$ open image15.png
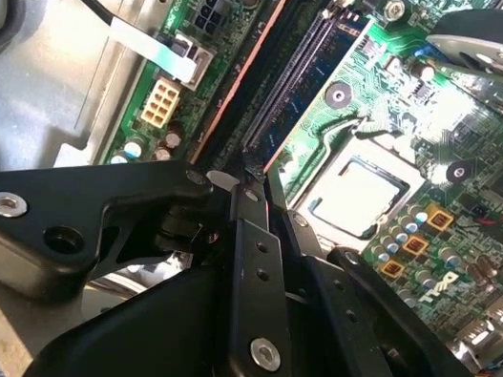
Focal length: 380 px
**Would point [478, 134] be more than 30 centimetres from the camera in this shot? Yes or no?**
No.

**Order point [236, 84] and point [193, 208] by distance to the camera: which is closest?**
Should be point [193, 208].

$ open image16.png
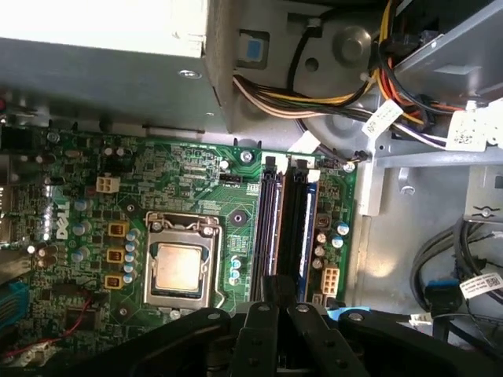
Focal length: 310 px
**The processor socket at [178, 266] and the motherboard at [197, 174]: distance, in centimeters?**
They're about 6.5 centimetres apart.

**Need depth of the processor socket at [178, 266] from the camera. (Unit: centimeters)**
Close to 21.4 centimetres.

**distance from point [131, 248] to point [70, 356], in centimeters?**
Somewhere around 9.4 centimetres.

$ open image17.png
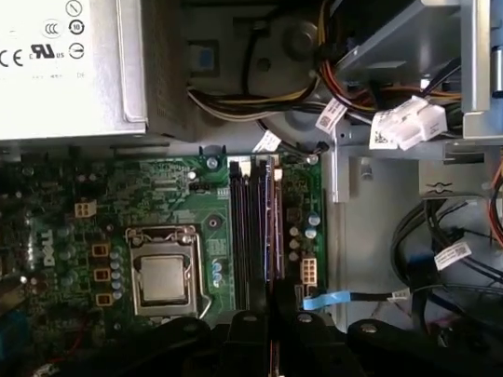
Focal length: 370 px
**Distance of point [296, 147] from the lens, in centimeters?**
27.5 centimetres.

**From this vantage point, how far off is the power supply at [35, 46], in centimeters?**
About 11.5 centimetres from the camera.

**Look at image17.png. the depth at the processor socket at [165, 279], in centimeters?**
Roughly 26.6 centimetres.

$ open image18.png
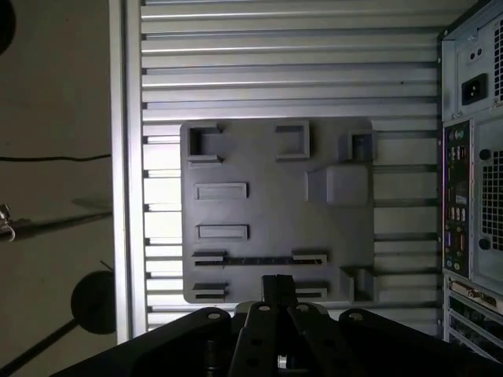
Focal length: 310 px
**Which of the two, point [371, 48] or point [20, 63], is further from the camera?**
Point [20, 63] is the farther one.

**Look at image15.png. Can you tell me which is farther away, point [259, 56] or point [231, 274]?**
Point [259, 56] lies farther out.

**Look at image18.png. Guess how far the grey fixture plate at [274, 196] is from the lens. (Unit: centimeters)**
Estimated at 34.9 centimetres.

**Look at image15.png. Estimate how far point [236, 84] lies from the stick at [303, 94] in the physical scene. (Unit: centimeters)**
Estimated: 3.0 centimetres.

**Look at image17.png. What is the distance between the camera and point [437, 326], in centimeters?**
I'd say 28.7 centimetres.

